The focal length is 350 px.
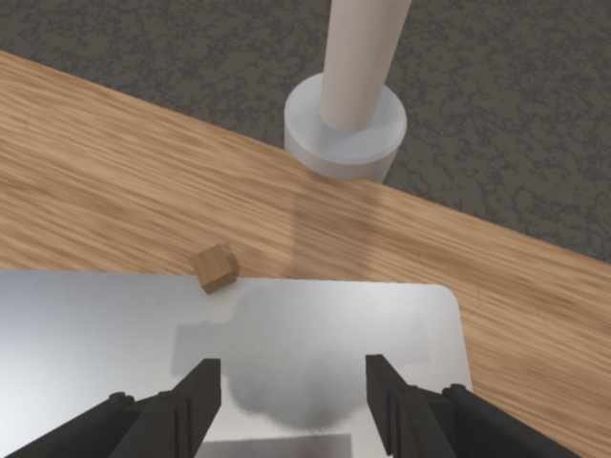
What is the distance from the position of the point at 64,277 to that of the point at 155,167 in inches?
3.55

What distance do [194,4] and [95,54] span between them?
488 mm

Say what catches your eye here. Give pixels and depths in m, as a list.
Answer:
- block [212,269]: 0.196 m

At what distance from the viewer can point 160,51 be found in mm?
1410

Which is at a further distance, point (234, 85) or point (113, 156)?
point (234, 85)

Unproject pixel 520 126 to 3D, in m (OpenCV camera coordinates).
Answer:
(0.829, -0.395, 1.340)

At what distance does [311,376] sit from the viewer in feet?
0.63

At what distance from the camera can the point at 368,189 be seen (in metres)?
0.25

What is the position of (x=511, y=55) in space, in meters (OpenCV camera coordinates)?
(0.897, -0.755, 1.517)

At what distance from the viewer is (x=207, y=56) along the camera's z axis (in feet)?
4.63

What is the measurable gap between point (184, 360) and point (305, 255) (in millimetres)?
92

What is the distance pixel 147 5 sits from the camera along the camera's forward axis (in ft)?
5.02

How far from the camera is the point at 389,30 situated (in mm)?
175

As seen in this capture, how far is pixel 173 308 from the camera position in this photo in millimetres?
204

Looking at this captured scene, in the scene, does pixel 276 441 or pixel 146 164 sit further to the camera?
pixel 146 164

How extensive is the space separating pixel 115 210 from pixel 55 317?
72mm

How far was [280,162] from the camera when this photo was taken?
0.835 feet

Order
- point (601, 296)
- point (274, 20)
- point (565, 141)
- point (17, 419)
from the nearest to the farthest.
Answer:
point (17, 419) < point (601, 296) < point (565, 141) < point (274, 20)
